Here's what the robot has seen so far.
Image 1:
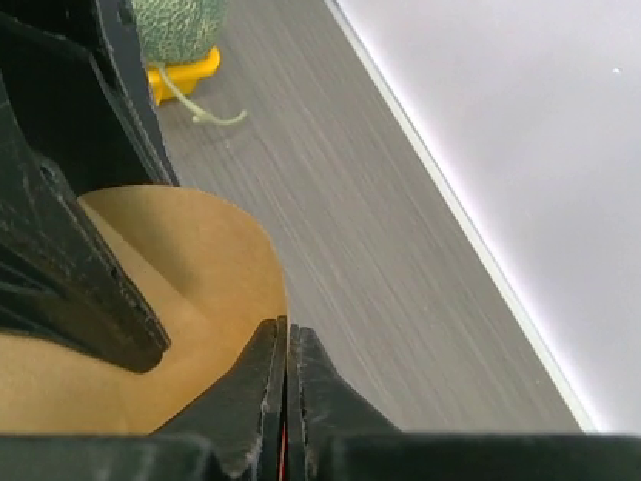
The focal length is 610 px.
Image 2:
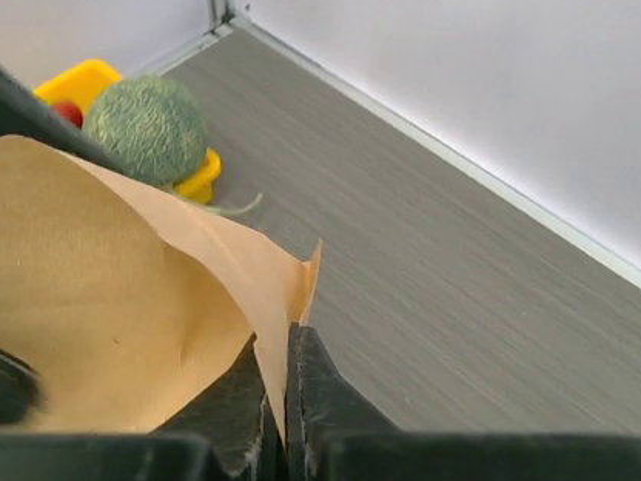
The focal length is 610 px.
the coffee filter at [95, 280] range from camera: 0.140m
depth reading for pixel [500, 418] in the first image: 0.643m
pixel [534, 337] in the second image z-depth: 0.601m
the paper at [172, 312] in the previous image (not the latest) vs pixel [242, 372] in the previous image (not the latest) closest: pixel [242, 372] in the previous image (not the latest)
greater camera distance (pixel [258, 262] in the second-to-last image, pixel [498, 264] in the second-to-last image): pixel [498, 264] in the second-to-last image
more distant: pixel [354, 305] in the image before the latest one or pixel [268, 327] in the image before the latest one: pixel [354, 305] in the image before the latest one
